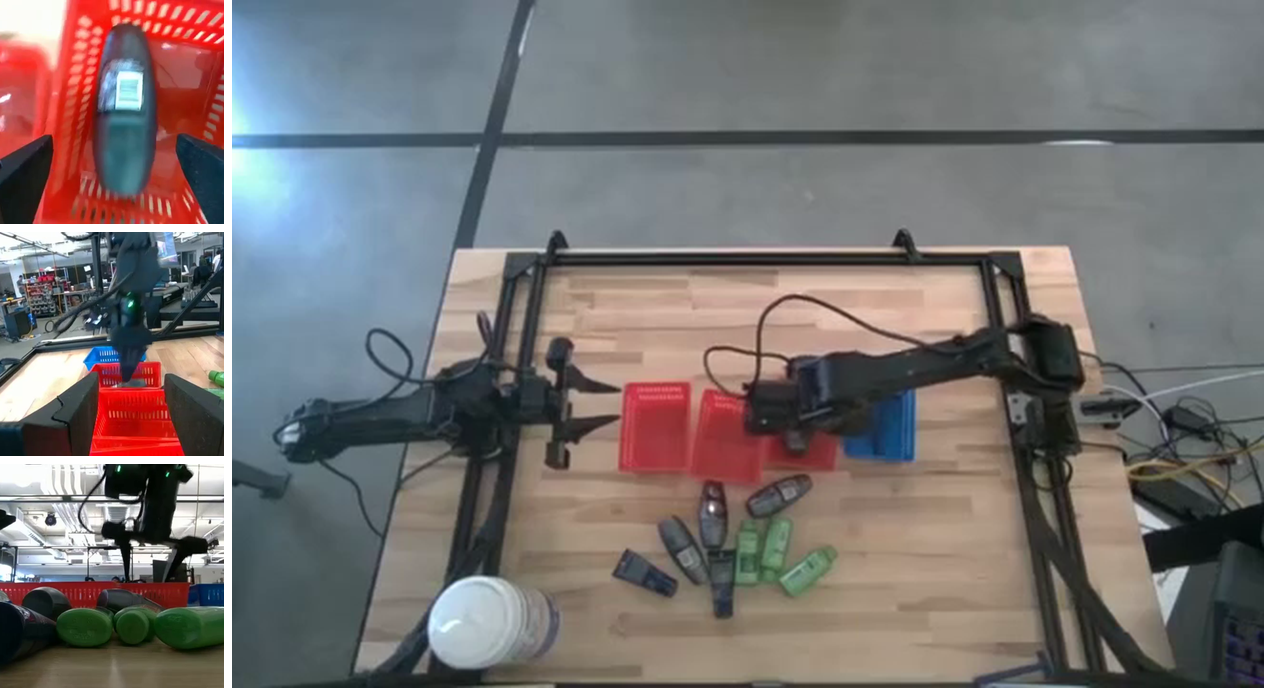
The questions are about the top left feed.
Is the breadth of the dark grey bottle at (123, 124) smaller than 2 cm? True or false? false
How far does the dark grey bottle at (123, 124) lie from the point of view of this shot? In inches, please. Looks like 5.1 in.
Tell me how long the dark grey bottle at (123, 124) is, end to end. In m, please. 0.117 m, roughly.
